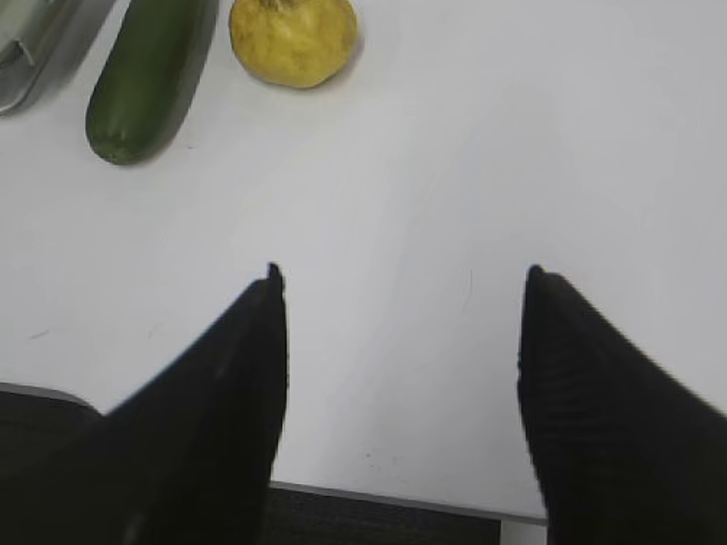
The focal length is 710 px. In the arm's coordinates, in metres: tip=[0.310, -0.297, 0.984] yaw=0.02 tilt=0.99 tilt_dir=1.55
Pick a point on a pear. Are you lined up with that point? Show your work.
Pear: at (290, 16)
Going straight down, the gripper lands at: (366, 506)
Gap right in the image: about -0.046 m
Gap up in the image: about 0.236 m
Image right, in the arm's axes = (cos(yaw), sin(yaw)) = (cos(0.02), sin(0.02)) = (1.000, 0.020)
Image up, in the arm's axes = (-sin(yaw), cos(yaw)) = (-0.020, 1.000)
Move = gap right * image right + gap up * image up = -0.046 * (1.000, 0.020) + 0.236 * (-0.020, 1.000) = (-0.051, 0.235) m
New position = tip + move = (0.310, -0.297) + (-0.051, 0.235) = (0.259, -0.062) m
Length of the move = sqrt((-0.051)^2 + 0.235^2) = 0.240 m
Lined up (within 0.02 m)? 0.240 >= 0.02, so no
